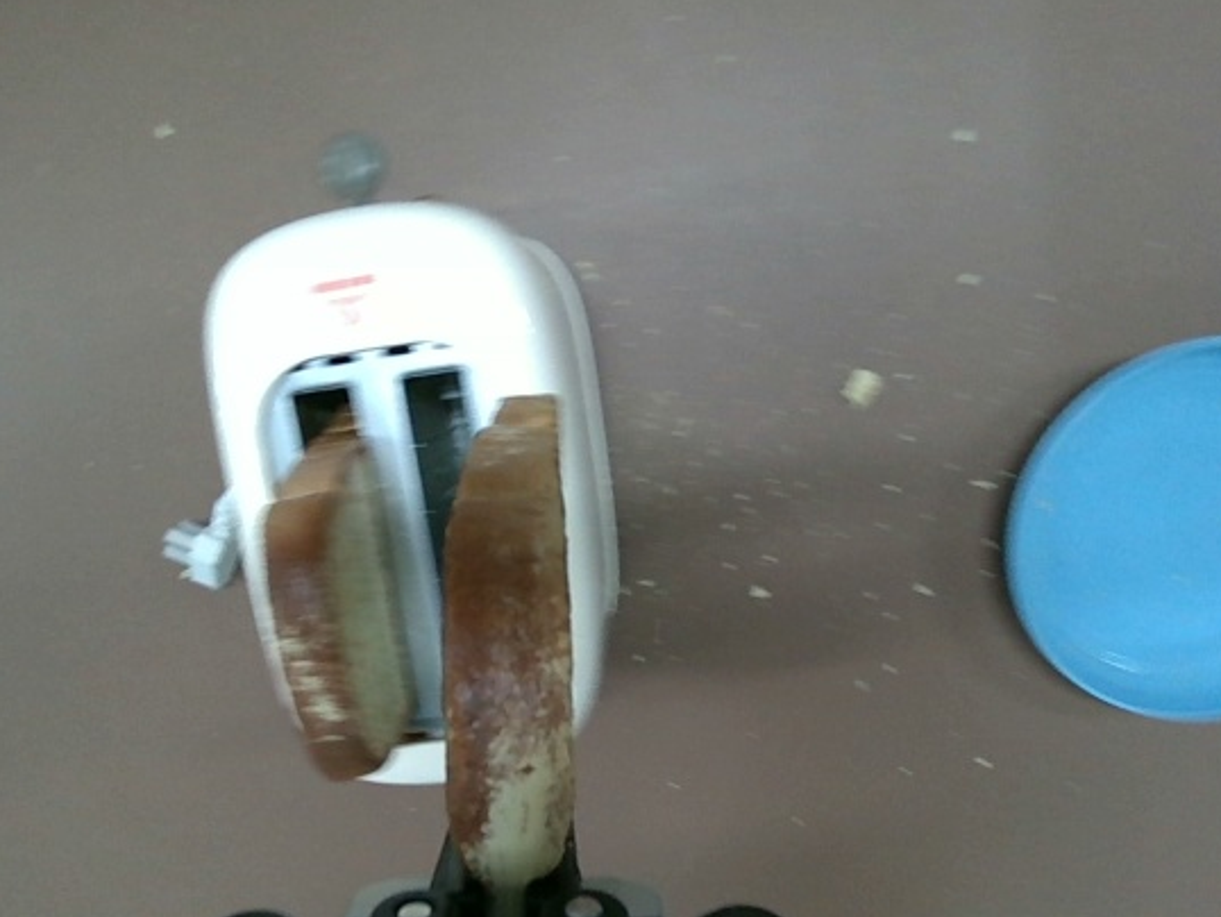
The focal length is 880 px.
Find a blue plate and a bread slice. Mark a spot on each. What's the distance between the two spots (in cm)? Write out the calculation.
Blue plate: pixel (1149, 505), depth ~ 45.5 cm
Bread slice: pixel (327, 554), depth ~ 26.0 cm
Gap in the image plane ~ 37.4 cm
Depth gap = 45.5 - 26.0 = 19.5 cm
Straight-line distance = sqrt(gap in the image plane**2 + depth gap**2) = sqrt(37.4**2 + 19.5**2) = 42.2 cm
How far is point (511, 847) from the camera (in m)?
0.122
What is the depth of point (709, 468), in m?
0.472
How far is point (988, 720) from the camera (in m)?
0.490
